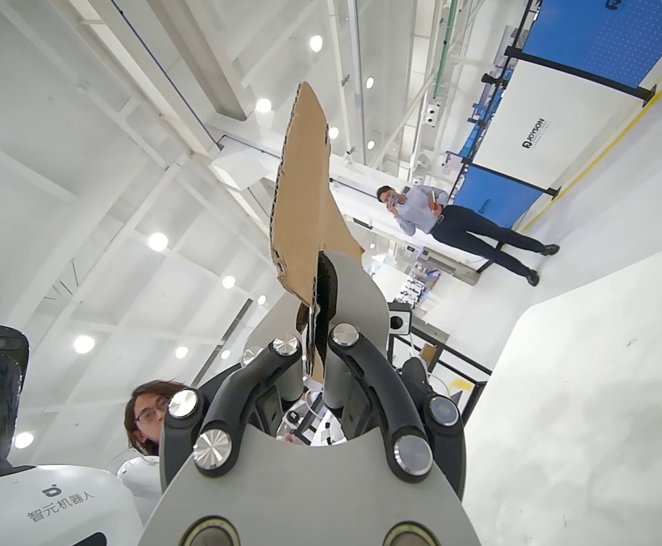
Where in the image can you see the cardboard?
(299, 219)

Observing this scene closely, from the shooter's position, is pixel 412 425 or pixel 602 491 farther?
pixel 602 491

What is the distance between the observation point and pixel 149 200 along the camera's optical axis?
2907 mm

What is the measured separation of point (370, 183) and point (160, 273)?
281.9 cm

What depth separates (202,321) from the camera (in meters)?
4.234

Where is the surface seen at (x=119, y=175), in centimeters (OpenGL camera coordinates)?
(-213.3, 96.0, -259.6)

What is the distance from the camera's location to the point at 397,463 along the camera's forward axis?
2.28 inches

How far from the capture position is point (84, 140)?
226.6 cm

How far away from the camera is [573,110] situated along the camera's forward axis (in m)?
2.302

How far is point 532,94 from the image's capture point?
94.15 inches

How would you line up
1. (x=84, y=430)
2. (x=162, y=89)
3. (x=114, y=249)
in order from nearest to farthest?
1. (x=162, y=89)
2. (x=114, y=249)
3. (x=84, y=430)

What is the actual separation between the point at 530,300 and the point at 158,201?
395.2 cm

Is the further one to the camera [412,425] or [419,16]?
[419,16]

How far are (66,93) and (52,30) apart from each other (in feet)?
1.525

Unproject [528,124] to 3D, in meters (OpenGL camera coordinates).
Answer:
(1.972, 1.481, -2.628)

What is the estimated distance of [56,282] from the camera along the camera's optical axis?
2.520 metres

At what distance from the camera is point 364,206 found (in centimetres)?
325.2

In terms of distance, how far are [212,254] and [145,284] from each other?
0.942m
